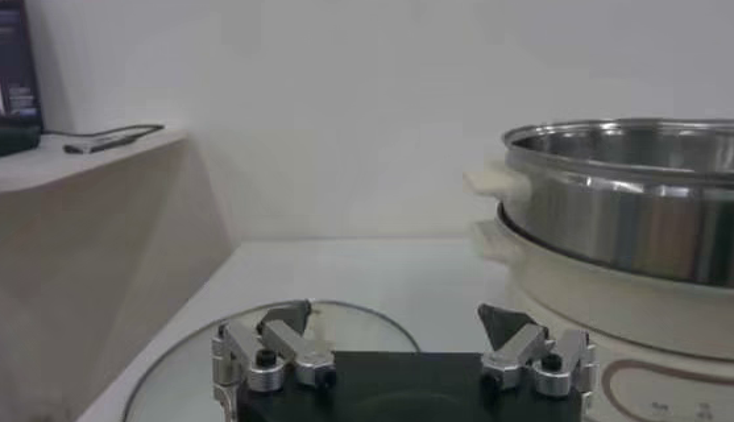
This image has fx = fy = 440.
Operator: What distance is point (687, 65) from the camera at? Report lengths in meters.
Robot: About 0.646 meters from the camera.
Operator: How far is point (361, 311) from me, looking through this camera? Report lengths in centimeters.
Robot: Looks like 52.9 centimeters.
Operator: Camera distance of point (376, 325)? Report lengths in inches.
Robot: Point (376, 325) sits about 19.8 inches away.
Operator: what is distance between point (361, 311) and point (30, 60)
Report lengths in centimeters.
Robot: Straight line: 67.3 centimeters.
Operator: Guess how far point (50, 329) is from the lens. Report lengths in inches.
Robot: That's 34.7 inches.
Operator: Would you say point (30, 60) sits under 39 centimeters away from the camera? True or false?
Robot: False
